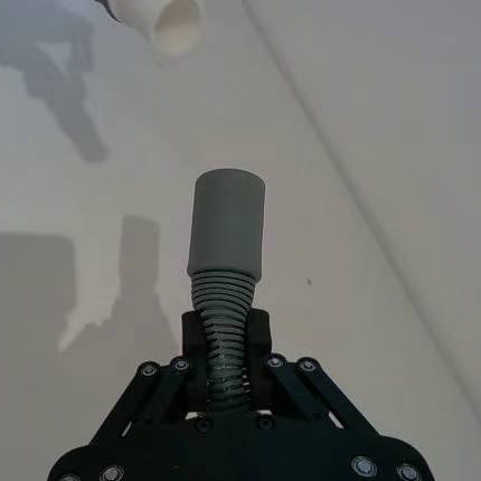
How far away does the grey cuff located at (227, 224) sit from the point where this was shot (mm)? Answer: about 170 millimetres
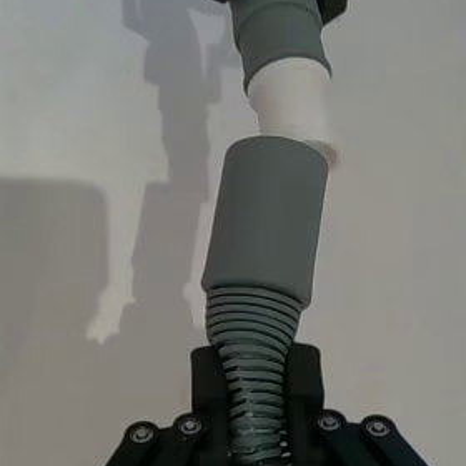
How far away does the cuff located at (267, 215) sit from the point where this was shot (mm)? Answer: about 175 millimetres
